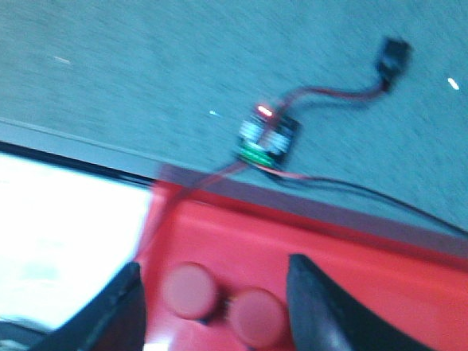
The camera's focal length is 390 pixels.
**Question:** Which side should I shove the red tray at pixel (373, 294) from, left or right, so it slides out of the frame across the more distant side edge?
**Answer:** right

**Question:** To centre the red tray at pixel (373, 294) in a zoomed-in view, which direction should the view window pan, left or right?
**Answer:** right

